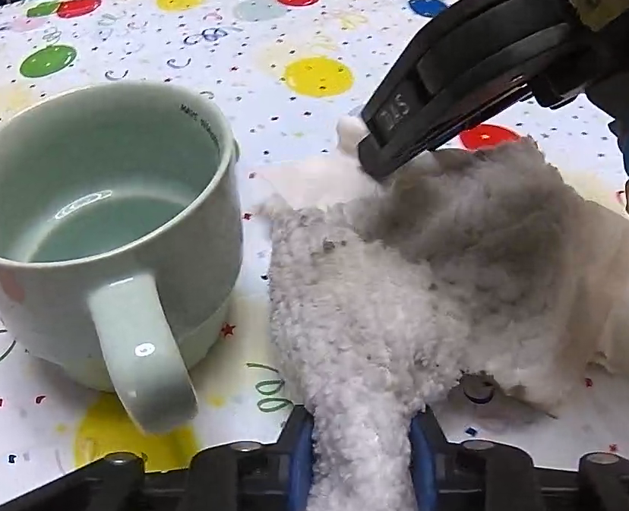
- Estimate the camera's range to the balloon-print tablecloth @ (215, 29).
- ~15.0 inches
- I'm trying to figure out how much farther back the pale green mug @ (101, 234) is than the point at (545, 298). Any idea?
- ~1.4 inches
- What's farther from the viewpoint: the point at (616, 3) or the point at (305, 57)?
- the point at (305, 57)
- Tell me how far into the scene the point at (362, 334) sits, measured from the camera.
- ~5.7 inches
